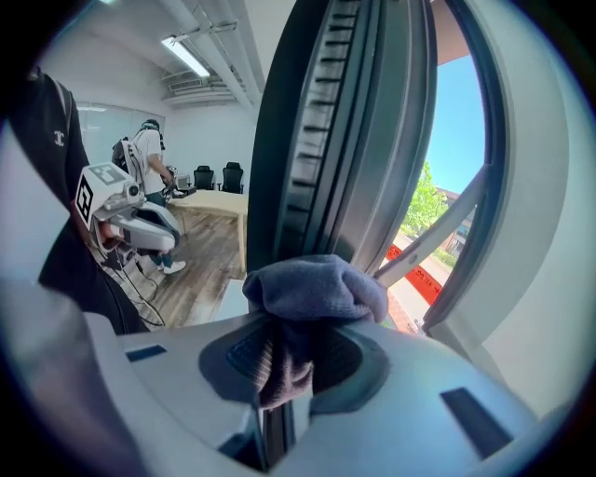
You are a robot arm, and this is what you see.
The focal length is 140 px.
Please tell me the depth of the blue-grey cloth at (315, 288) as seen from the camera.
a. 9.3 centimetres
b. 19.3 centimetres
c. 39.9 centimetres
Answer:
a
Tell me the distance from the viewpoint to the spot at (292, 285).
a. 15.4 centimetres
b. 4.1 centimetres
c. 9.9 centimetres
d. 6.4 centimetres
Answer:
c
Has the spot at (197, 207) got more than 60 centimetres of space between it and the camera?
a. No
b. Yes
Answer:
b
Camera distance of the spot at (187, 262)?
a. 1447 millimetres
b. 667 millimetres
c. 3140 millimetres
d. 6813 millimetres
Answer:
a
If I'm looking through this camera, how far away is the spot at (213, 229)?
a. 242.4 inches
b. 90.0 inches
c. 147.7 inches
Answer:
b
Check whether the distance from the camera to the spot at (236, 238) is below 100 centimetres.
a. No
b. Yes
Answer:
a
